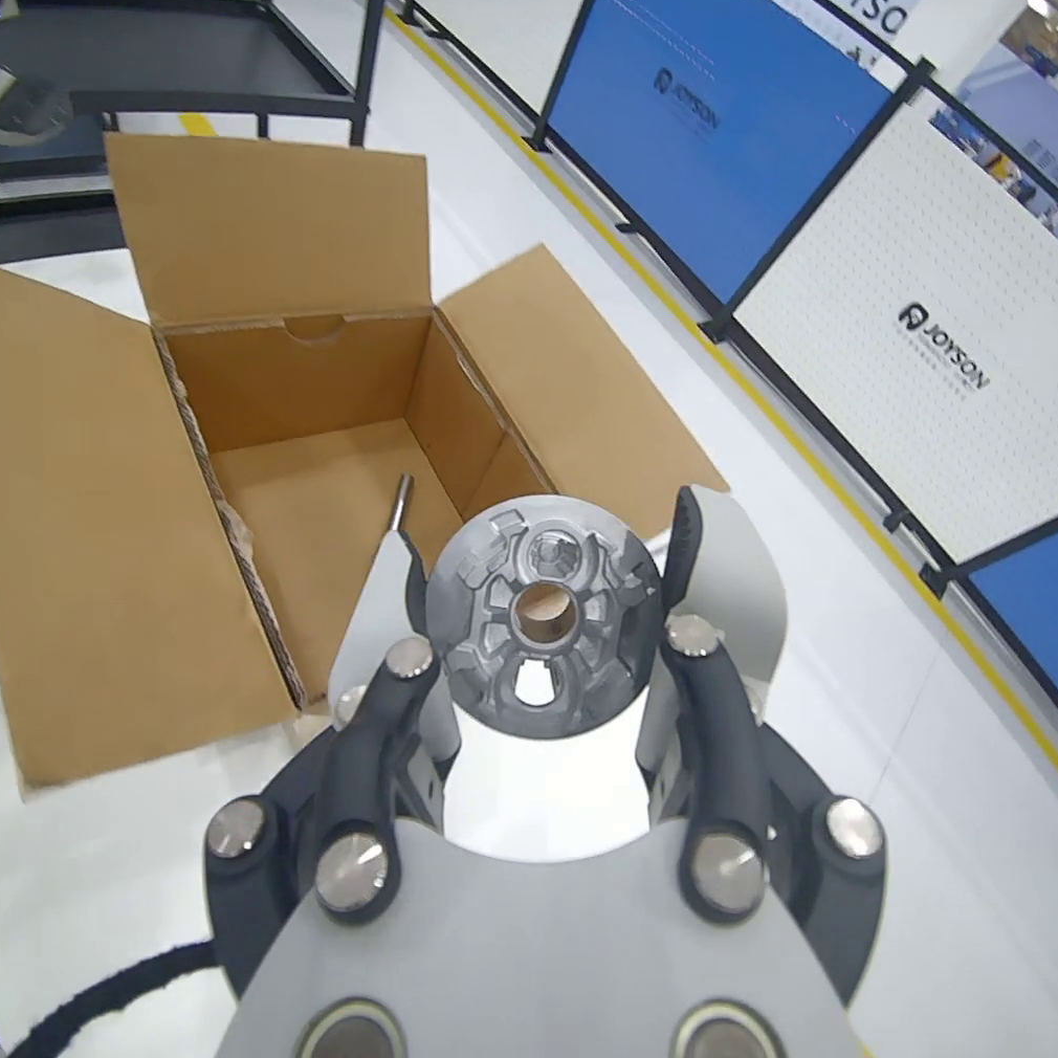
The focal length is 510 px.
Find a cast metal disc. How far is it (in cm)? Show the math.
Pixel: (497, 593)
Opposite edges: (544, 494), (544, 740)
Size in the image = 740 - 494 = 246 px
Actual size: about 5.5 cm
Depth = focal length * actual size / size in the image = 510 * 5.5 / 246 = 11.4 cm
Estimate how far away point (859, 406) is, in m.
2.10
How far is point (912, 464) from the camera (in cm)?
203.4
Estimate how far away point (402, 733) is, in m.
0.08
